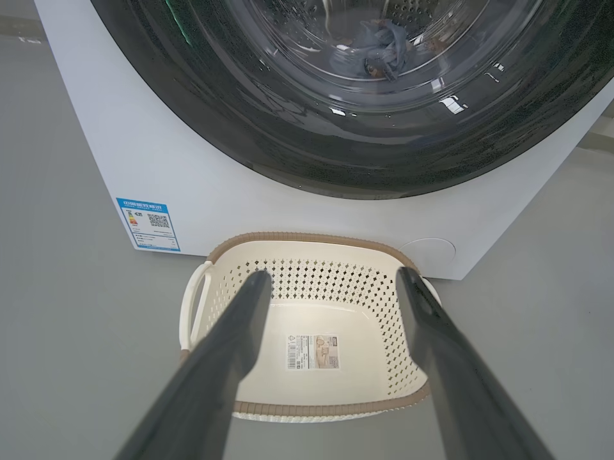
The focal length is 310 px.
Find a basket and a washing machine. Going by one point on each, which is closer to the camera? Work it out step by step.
Basket: pixel (336, 372), depth ~ 43.6 cm
Washing machine: pixel (376, 120), depth ~ 31.4 cm
Depths: 31.4 < 43.6
Closer: washing machine
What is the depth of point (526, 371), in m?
0.493
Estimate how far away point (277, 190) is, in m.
0.392
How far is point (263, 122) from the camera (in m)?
0.291
